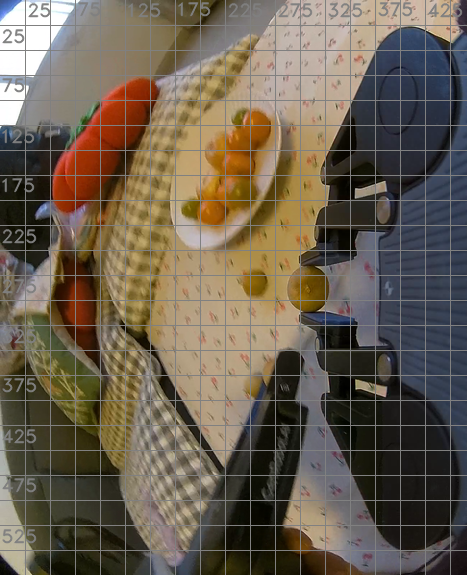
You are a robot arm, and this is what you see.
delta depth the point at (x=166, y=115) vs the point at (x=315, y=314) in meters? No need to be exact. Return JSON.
{"estimate_m": 0.26}

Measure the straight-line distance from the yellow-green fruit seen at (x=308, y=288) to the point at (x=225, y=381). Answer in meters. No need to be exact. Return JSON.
{"estimate_m": 0.24}

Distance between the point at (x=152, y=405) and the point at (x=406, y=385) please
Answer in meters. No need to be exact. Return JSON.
{"estimate_m": 0.44}

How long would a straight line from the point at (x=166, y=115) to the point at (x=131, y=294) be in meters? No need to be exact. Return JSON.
{"estimate_m": 0.34}

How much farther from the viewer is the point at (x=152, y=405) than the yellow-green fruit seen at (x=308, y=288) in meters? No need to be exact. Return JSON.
{"estimate_m": 0.27}

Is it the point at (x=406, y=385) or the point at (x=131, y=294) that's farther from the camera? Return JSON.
{"estimate": "point at (x=131, y=294)"}

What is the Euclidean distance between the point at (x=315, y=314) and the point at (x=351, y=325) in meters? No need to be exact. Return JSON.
{"estimate_m": 0.03}

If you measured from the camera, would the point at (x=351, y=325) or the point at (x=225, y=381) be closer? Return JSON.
{"estimate": "point at (x=351, y=325)"}

